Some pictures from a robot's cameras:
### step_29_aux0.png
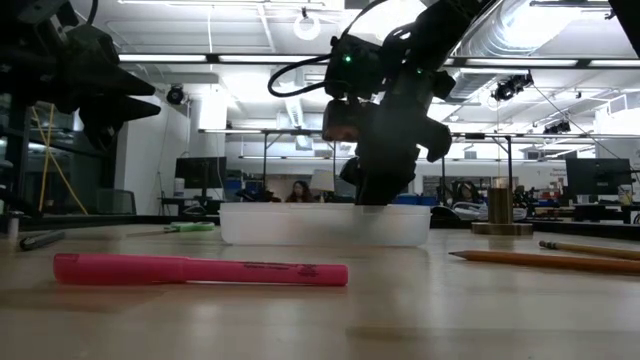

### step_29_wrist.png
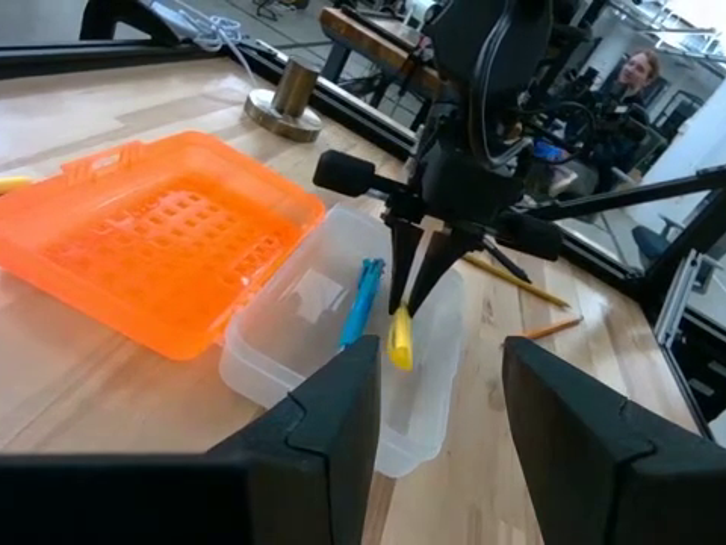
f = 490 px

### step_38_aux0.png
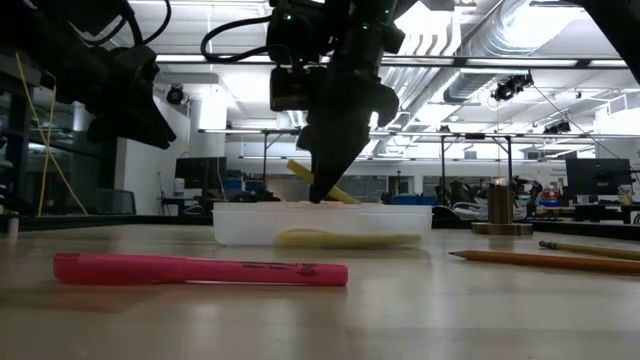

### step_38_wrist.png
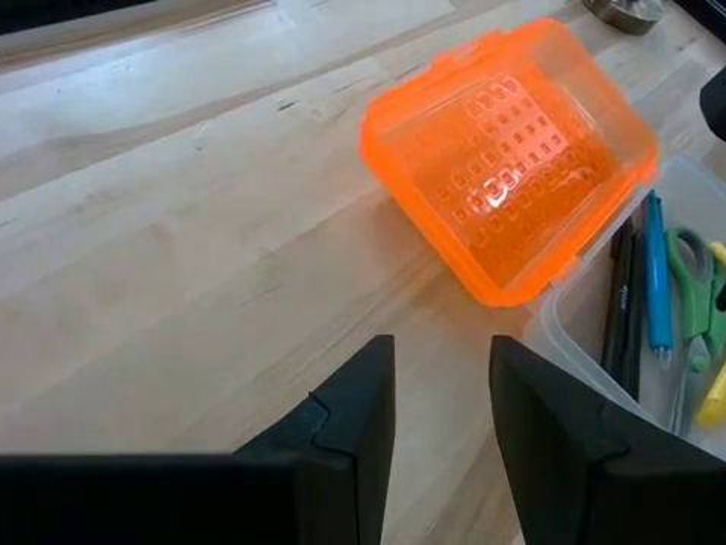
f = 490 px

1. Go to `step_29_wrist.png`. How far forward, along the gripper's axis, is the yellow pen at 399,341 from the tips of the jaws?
Approximately 19.8 cm.
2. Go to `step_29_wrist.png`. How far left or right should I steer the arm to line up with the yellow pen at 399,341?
1.4 cm left.
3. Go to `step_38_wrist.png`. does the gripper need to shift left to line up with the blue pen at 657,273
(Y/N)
N.
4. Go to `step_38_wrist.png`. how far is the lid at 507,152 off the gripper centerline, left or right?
6.1 cm right.
